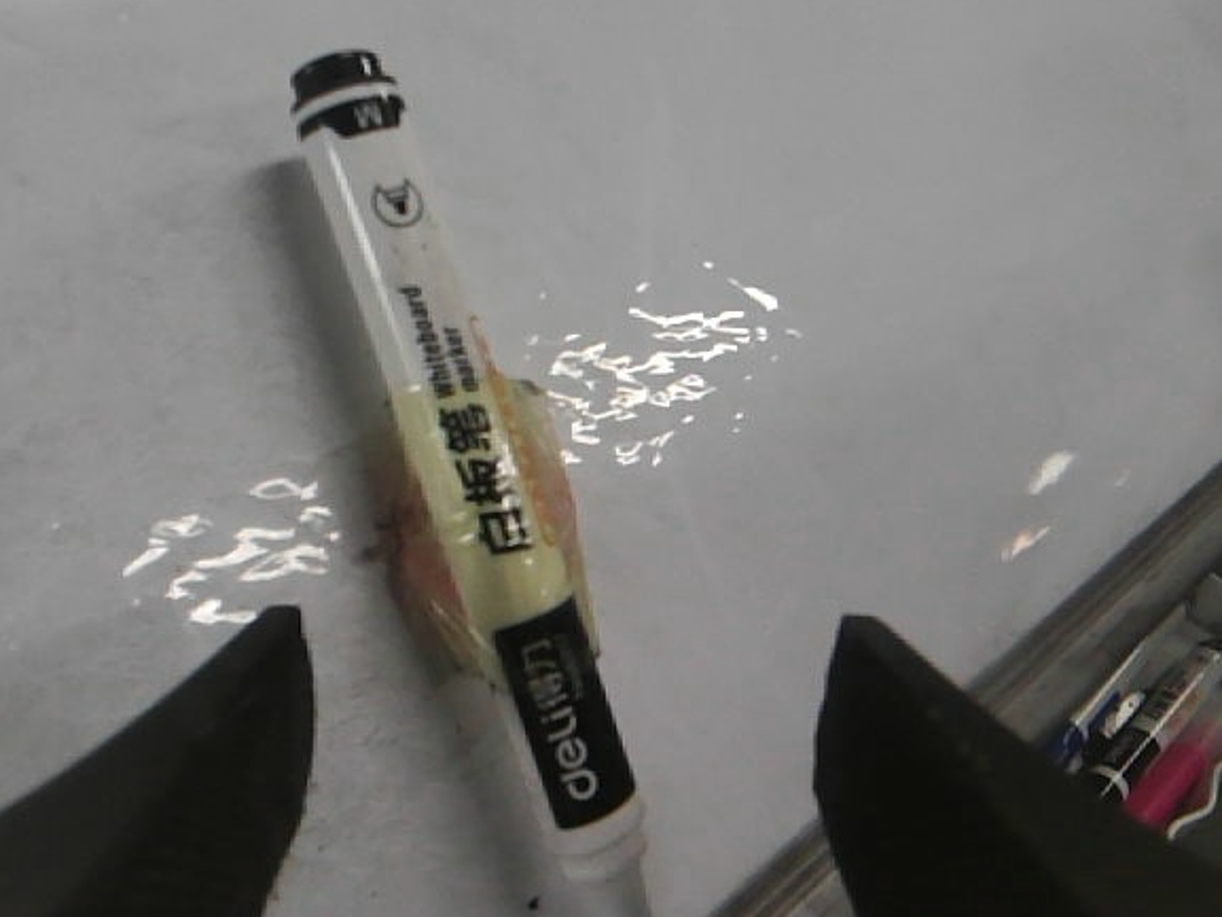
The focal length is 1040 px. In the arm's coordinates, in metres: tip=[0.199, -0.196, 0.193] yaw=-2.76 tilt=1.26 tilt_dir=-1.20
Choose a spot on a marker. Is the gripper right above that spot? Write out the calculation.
Marker: at (522, 636)
Where the gripper would land: (542, 864)
Error right in the picture ≈ -0.005 m
Error up in the picture ≈ 0.016 m
Picture right, in the arm's axes = (cos(yaw), sin(yaw)) = (cos(-2.76), sin(-2.76)) = (-0.928, -0.372)
Picture up, in the arm's axes = (-sin(yaw), cos(yaw)) = (0.372, -0.928)
Move = error right × picture right + error up × picture up = -0.005 × (-0.928, -0.372) + 0.016 × (0.372, -0.928) = (0.011, -0.013) m
New position = tip + move = (0.199, -0.196) + (0.011, -0.013) = (0.210, -0.209) m
Length of the move = √(0.011² + (-0.013)²) = 0.017 m
Lined up (within 0.02 m)? 0.017 < 0.02, so yes
